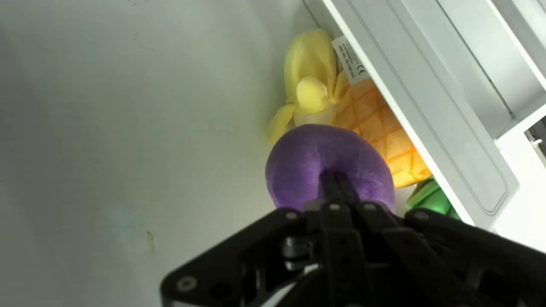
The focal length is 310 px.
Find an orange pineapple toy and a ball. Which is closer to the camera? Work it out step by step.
Orange pineapple toy: pixel (379, 123), depth: about 24.5 cm
Ball: pixel (294, 166), depth: about 17.2 cm
Depths: 17.2 < 24.5
Closer to the camera: ball
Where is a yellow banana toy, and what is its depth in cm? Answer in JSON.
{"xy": [310, 64], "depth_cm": 31.2}
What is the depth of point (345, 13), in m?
0.217
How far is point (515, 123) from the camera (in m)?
0.434
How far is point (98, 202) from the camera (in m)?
0.264
